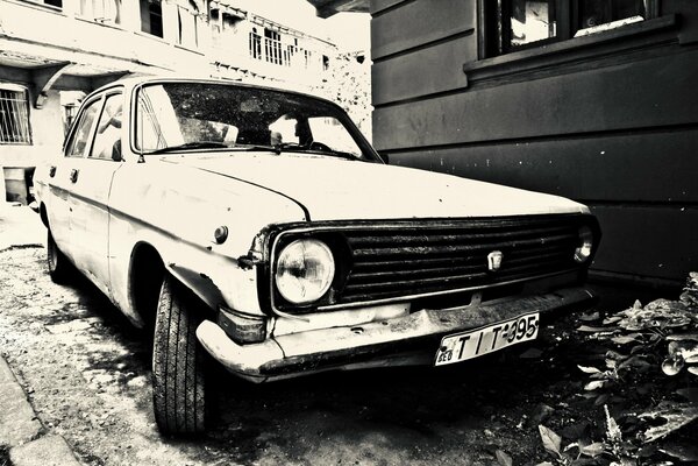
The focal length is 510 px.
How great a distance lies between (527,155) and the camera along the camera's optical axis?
416 cm

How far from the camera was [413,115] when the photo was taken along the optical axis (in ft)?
17.0

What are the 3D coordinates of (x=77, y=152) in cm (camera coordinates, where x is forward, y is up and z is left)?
(392, 62, 209)

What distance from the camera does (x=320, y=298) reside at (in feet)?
5.70

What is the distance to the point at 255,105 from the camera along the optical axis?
10.0 feet

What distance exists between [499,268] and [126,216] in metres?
1.77

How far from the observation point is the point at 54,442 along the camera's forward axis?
6.73 feet

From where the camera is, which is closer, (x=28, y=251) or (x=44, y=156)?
(x=28, y=251)

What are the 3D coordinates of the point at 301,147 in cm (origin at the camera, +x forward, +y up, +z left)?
(302, 51, 28)

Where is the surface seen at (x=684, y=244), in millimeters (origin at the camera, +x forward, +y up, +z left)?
(3277, -71, -2158)

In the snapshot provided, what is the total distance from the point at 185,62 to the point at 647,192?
54.8 feet

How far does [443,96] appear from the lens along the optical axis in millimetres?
4828

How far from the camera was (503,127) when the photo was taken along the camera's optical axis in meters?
4.31

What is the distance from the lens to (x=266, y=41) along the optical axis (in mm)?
23562

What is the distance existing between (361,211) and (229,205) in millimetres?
464

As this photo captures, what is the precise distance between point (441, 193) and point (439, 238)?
0.30 meters

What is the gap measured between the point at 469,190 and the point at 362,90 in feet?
64.5

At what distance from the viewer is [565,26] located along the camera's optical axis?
3799 millimetres

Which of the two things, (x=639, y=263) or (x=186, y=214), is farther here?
(x=639, y=263)

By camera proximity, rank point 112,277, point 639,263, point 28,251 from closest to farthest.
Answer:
point 112,277 → point 639,263 → point 28,251

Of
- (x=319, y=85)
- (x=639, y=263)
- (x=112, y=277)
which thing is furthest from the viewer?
(x=319, y=85)

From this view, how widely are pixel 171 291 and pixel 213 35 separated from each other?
68.1 feet

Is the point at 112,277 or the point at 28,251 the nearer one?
the point at 112,277
